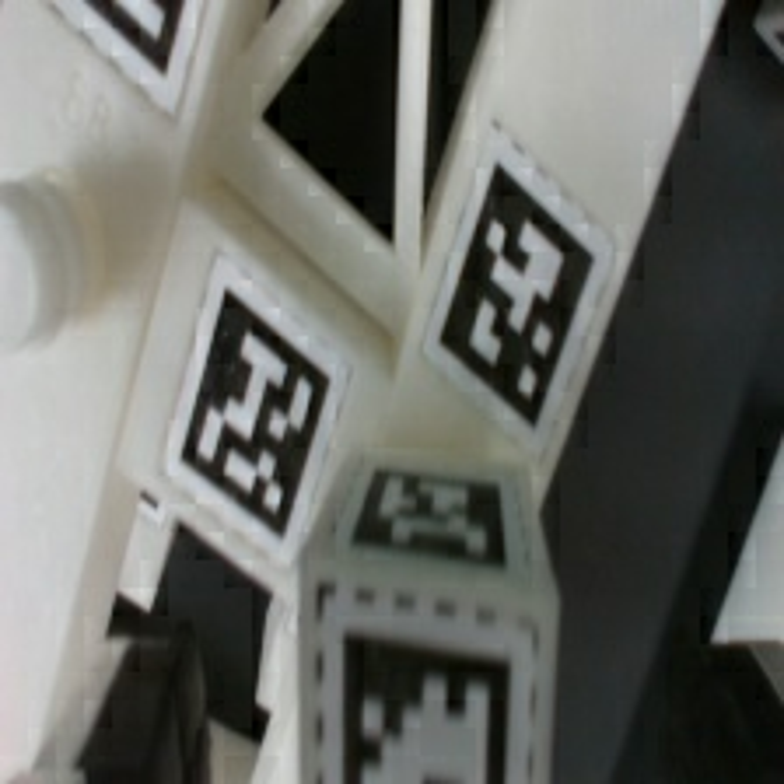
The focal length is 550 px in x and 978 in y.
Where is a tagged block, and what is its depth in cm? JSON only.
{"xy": [428, 628], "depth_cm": 6.8}
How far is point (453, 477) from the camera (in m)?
0.076
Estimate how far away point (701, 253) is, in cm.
19.6
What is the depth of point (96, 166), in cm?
9.0
